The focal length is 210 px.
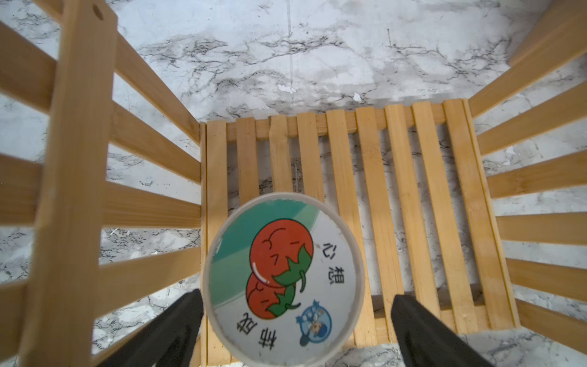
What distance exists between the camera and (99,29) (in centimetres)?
9.6

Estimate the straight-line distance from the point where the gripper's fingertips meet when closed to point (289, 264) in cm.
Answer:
1.7

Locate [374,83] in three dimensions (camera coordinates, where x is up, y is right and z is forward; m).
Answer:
(0.115, 0.093, 0.245)

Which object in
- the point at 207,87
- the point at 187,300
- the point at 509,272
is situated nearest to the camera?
the point at 187,300

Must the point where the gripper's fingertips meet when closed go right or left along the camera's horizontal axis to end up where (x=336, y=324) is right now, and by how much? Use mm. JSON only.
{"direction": "right", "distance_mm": 19}

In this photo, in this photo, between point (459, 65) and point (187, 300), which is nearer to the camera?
point (187, 300)

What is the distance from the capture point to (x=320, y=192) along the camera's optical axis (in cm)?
20.2

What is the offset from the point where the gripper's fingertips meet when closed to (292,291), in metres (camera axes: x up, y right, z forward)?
(0.001, -0.002, 0.008)

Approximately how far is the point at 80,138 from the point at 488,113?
14.04 inches

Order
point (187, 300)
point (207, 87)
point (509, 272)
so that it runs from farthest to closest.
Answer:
point (207, 87)
point (509, 272)
point (187, 300)

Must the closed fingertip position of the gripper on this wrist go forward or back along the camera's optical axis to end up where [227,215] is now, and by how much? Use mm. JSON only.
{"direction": "forward", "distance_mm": 103}

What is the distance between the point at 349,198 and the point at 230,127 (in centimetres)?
14.0

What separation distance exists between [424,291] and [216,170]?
0.22m

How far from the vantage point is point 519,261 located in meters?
0.18

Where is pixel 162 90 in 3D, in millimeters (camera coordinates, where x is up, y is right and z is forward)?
(67, -98, 151)

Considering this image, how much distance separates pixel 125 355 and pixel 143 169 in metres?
0.21

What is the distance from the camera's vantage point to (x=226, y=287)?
10.3 cm

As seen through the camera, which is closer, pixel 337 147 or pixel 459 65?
pixel 337 147

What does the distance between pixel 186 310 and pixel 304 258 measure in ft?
0.18

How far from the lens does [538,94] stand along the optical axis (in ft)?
0.81

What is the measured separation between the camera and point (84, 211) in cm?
8.5

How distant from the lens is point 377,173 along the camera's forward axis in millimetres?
206

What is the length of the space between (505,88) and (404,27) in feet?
0.46

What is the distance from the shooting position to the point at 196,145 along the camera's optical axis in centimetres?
22.7

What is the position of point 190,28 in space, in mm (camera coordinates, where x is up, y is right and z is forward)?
(182, -129, 252)

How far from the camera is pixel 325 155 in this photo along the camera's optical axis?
0.22 metres

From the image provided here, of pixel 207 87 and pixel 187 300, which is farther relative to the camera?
pixel 207 87
